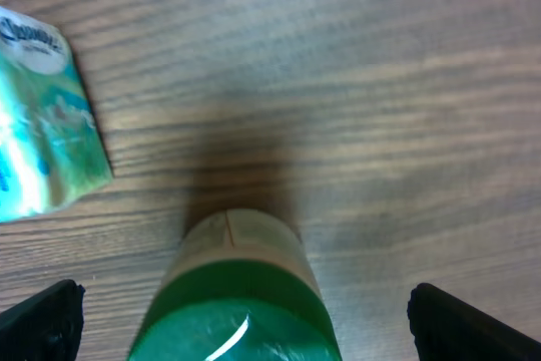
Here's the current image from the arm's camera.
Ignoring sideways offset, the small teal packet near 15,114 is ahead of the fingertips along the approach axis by 3.6 cm.
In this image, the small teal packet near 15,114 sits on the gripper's left.
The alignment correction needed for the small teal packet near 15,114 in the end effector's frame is 8.2 cm to the left and 4.5 cm up.
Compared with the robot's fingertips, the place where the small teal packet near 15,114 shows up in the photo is higher.
